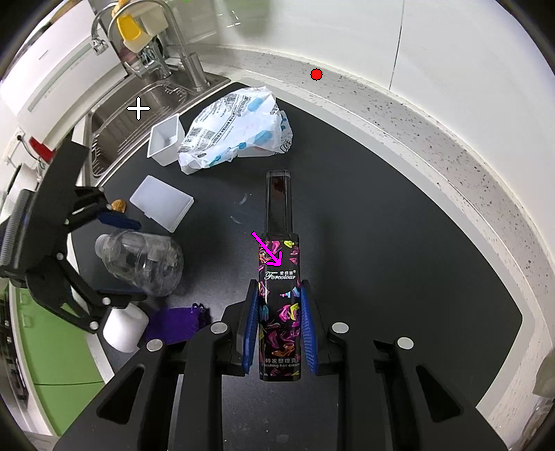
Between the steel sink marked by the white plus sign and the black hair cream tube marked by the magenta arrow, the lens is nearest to the black hair cream tube.
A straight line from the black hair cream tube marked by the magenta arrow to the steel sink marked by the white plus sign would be 28.6 inches long.
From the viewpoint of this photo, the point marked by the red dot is 10.1 inches away.
